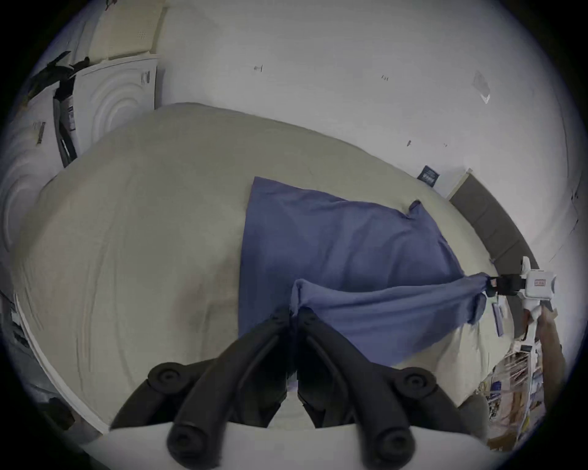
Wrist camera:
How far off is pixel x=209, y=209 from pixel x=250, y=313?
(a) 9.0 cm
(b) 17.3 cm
b
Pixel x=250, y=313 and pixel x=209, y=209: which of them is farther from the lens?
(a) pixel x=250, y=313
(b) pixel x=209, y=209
b
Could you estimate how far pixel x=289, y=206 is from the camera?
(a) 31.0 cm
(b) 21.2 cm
a
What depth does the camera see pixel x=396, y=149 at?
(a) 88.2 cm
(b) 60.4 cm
a
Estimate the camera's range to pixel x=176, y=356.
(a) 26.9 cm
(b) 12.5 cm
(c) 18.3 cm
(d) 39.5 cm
b
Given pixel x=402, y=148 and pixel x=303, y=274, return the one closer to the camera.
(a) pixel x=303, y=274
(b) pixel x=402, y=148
a
